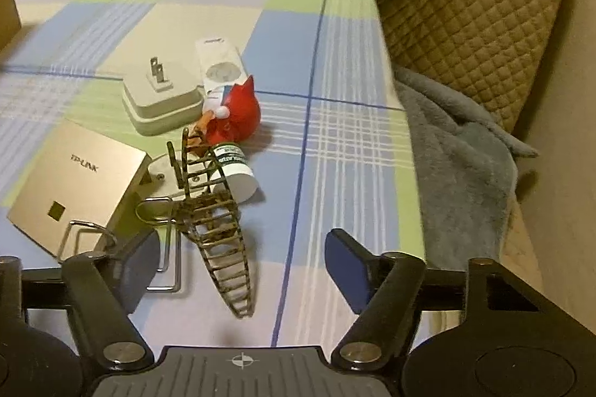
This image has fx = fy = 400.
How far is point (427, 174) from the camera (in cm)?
60.1
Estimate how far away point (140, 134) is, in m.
0.332
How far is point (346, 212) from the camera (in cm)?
27.1
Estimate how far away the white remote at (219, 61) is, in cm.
40.0
